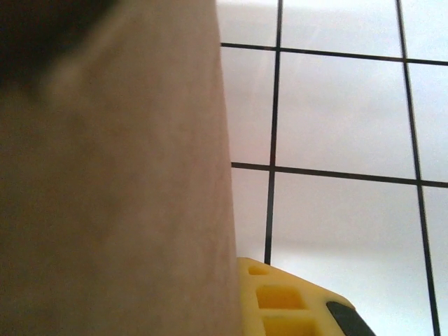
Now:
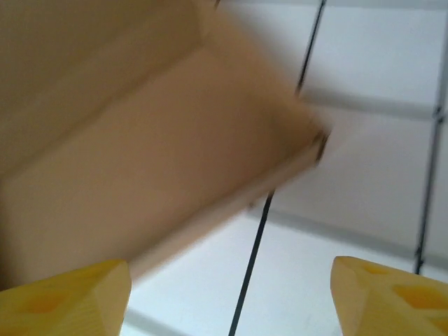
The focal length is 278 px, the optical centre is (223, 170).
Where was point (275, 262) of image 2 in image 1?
out of view
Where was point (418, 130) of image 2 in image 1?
[254, 186]
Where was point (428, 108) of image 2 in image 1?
[262, 160]
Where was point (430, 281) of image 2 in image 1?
on the gripper
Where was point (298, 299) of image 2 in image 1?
out of view
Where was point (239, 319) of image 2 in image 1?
out of view
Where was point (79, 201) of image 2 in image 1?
out of view
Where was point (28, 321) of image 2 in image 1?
on the gripper
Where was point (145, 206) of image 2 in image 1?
out of view
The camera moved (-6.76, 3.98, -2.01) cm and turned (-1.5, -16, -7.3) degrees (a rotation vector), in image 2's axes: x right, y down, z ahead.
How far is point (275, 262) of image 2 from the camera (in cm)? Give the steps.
Match in image 1: out of view, so can't triangulate
Depth ≈ 19.0 cm
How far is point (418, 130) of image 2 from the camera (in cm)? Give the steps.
Match in image 1: (254, 186)
Lens distortion: small
With the camera's turn undone = (254, 186) rotated by (1.5, 16, 7.3) degrees = (335, 189)
Disparity in x = 335 - 418 = -83 px
Pixels from centre = 335 - 223 = 112 px
Depth = (focal length × move right - pixels from centre × move ahead) / disparity = (278 × (-6.76) - 112 × (-2.01)) / (-83) = (-1879.28 - (-225.12)) / (-83) = -1654.16 / (-83) = 19.9 cm
